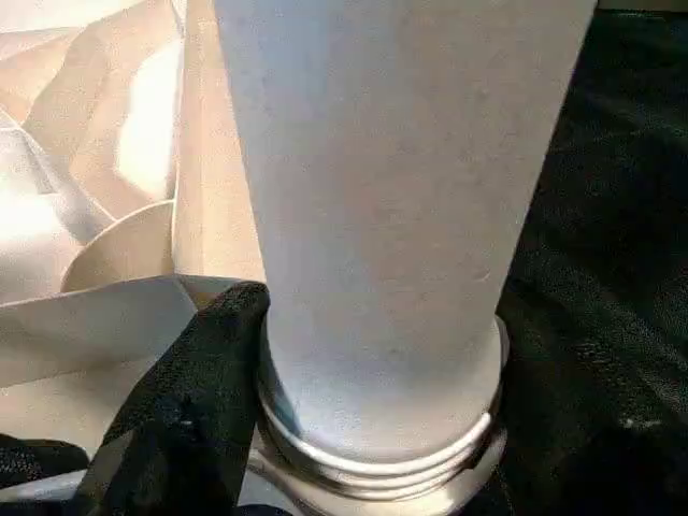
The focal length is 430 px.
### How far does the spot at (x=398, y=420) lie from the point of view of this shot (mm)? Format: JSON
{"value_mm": 75}

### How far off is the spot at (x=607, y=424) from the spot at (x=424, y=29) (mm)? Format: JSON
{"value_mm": 60}

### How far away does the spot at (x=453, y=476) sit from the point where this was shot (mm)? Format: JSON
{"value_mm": 83}

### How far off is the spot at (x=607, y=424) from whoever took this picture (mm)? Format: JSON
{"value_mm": 62}

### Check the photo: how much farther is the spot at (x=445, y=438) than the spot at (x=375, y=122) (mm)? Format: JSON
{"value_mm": 32}

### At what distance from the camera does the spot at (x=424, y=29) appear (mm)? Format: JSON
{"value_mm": 40}

